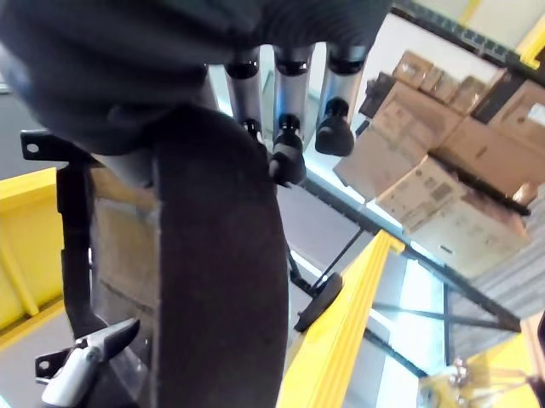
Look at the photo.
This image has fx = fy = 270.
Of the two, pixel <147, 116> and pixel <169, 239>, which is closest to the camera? pixel <147, 116>
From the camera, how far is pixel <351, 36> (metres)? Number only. 0.072
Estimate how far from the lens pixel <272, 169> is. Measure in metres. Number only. 0.108
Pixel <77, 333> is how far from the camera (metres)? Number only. 0.227
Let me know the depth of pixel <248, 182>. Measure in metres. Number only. 0.110
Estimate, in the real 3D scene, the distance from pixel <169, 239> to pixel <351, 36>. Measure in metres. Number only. 0.087
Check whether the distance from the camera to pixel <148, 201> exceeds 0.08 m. Yes.
